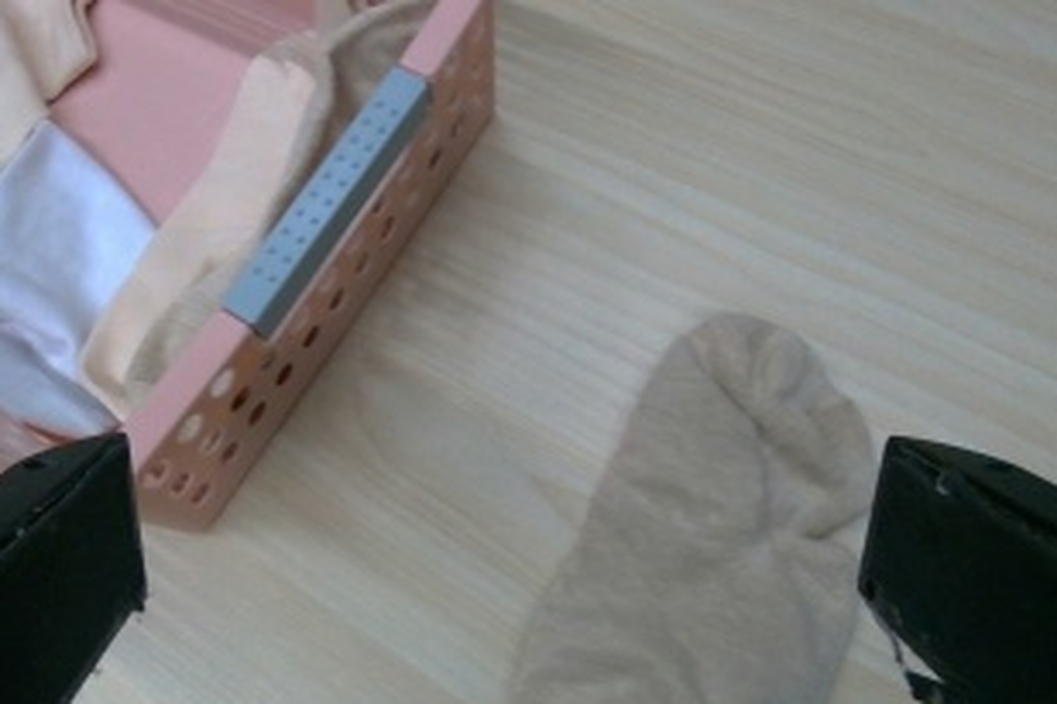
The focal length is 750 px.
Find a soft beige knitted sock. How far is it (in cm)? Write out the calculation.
Position in the image: (684, 643)
Edge pixels: (581, 542), (837, 667)
Size in the image = √((837 − 581)² + (667 − 542)²) = 285 px
Actual size ≈ 7.9 cm
Distance = focal length × actual size ÷ size in the image = 750 × 7.9 ÷ 285 = 20.8 cm
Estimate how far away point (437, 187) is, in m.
0.267
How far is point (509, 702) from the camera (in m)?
0.221
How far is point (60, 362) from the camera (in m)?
0.254
